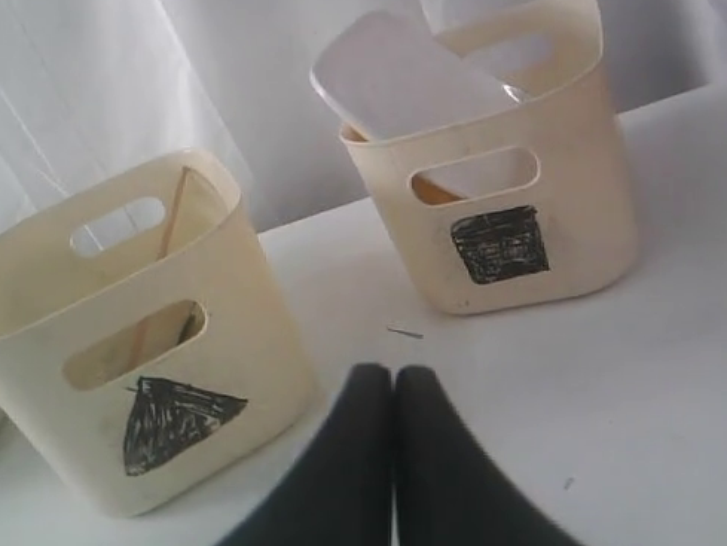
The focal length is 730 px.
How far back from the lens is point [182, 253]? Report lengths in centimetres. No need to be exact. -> Estimated at 41 centimetres.
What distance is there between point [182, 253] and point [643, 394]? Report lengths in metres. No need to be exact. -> Roughly 0.26 metres.
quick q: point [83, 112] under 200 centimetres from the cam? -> Yes
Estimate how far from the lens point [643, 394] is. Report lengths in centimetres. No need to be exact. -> Maybe 39 centimetres.
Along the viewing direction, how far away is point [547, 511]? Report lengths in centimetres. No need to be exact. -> Point [547, 511] sits about 35 centimetres away.
